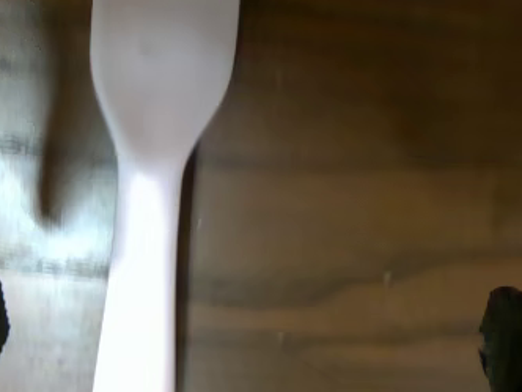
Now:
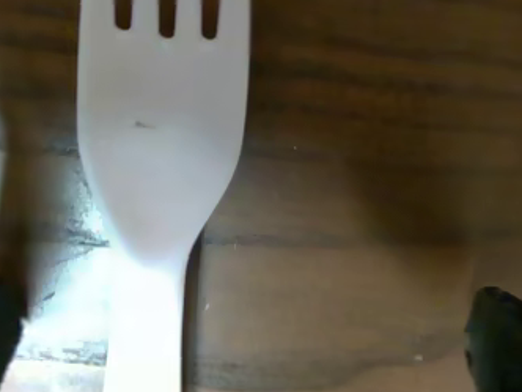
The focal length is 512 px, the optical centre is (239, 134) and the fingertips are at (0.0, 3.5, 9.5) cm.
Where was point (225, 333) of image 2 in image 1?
[214, 250]
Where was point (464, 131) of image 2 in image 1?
[428, 62]
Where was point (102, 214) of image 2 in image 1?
[111, 131]
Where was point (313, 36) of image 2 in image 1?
out of view
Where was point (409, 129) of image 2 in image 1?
[379, 60]
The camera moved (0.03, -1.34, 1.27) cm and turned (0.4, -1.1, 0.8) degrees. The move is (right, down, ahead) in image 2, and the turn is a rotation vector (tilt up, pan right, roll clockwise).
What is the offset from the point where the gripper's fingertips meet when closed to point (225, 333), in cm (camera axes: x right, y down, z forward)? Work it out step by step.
In image 1: (214, 250)
Lens distortion: small
Without the rotation = (214, 250) rotated by (-0.4, 1.1, -0.8) degrees = (225, 254)
Parallax in y = 254 − 333 = -79 px
Pixels from centre = 254 − 134 = 120 px
Depth = (focal length × move down − pixels from centre × move ahead) ÷ parallax = (512 × (-1.34) − 120 × 1.27) ÷ (-79) = (-686.08 − 152.4) ÷ (-79) = -838.48 ÷ (-79) = 10.6 cm
Right of the camera = (x − centre x) × depth ÷ focal length = (225 − 239) × 10.6 ÷ 512 = -0.3 cm
Down from the camera = (y − centre y) × depth ÷ focal length = (333 − 134) × 10.6 ÷ 512 = 4.1 cm
Offset = (right, down, depth) − fingertips = (-0.3, 4.1, 10.6) − (0.0, 3.5, 9.5) = (-0.3, 0.6, 1.1) cm
Would closing now pinch that exact spot? maybe
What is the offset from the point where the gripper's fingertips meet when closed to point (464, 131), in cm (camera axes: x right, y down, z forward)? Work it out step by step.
In image 1: (428, 62)
Lens distortion: small
Without the rotation = (428, 62) rotated by (-0.4, 1.1, -0.8) degrees = (438, 62)
Parallax in y = 62 − 131 = -69 px
Pixels from centre = 62 − 134 = -72 px
Depth = (focal length × move down − pixels from centre × move ahead) ÷ parallax = (512 × (-1.34) − (-72) × 1.27) ÷ (-69) = (-686.08 − (-91.44)) ÷ (-69) = -594.64 ÷ (-69) = 8.6 cm
Right of the camera = (x − centre x) × depth ÷ focal length = (464 − 239) × 8.6 ÷ 512 = 3.8 cm
Down from the camera = (y − centre y) × depth ÷ focal length = (131 − 134) × 8.6 ÷ 512 = -0.1 cm
Offset = (right, down, depth) − fingertips = (3.8, -0.1, 8.6) − (0.0, 3.5, 9.5) = (3.8, -3.6, -0.9) cm
Would closing now pinch that exact spot? no
